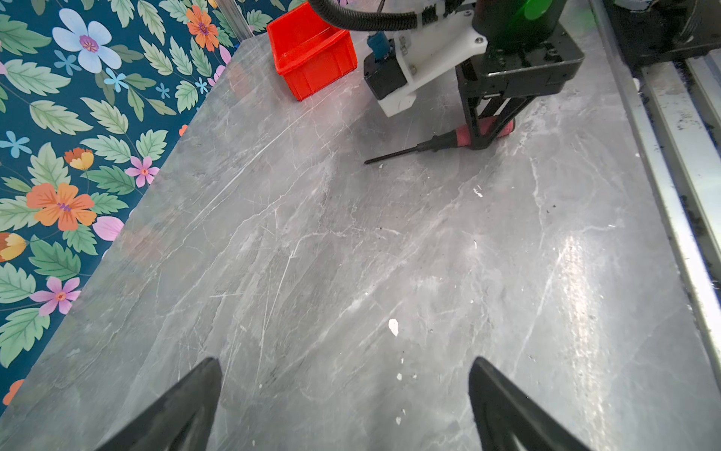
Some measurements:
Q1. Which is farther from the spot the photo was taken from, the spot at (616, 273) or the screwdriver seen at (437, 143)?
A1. the screwdriver seen at (437, 143)

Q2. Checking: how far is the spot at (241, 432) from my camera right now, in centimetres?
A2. 22.3cm

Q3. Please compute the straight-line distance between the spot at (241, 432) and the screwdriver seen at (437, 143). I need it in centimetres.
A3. 32.9cm

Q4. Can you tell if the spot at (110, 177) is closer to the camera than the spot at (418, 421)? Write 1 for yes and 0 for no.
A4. 0

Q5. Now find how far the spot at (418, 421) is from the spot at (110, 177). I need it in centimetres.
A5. 61.9cm

